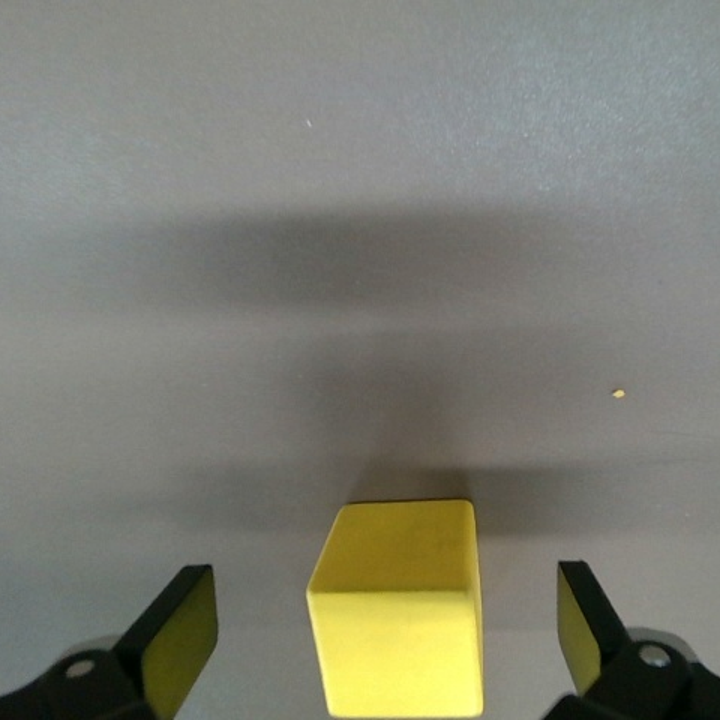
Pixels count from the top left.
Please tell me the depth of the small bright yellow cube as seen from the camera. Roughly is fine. 166 millimeters
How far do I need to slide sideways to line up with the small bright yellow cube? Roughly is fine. right by 2 millimeters
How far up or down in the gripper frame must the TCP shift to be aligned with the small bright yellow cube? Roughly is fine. down by 5 millimeters
